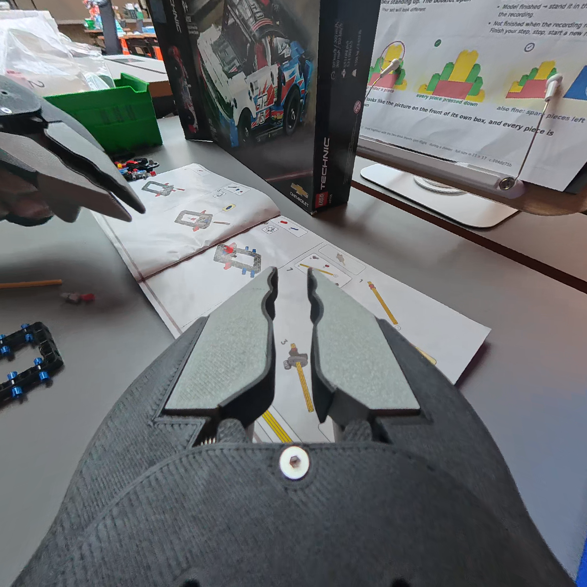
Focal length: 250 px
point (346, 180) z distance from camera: 33.4 centimeters
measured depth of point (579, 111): 21.3 centimeters
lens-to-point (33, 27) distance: 46.4 centimeters
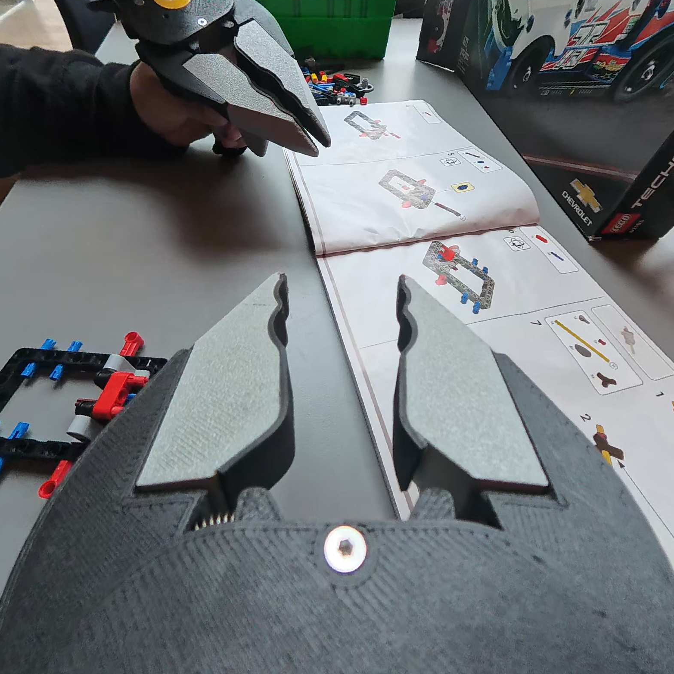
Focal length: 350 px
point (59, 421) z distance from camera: 18.7 centimeters
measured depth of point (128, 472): 6.7 centimeters
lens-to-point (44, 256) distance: 25.3 centimeters
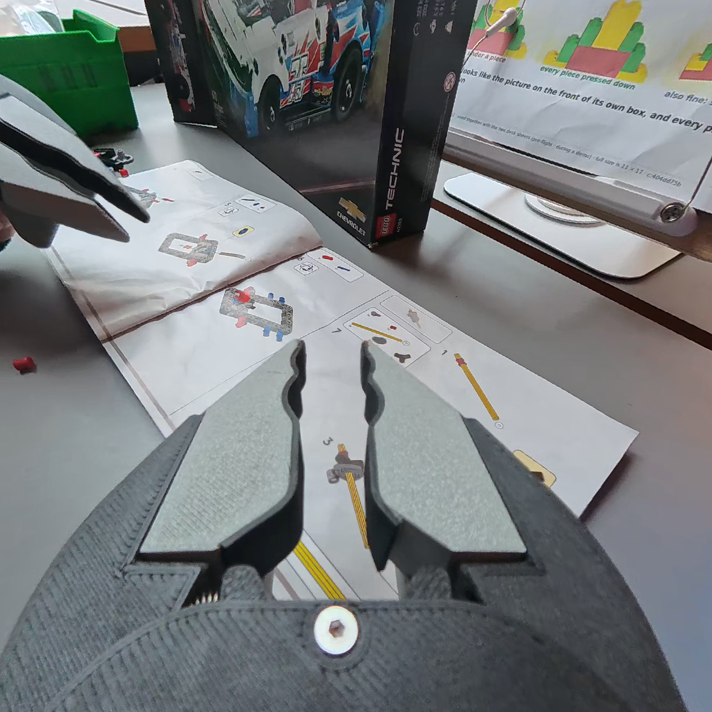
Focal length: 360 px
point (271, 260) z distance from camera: 30.1 centimeters
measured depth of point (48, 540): 15.2 centimeters
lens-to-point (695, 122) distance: 25.3 centimeters
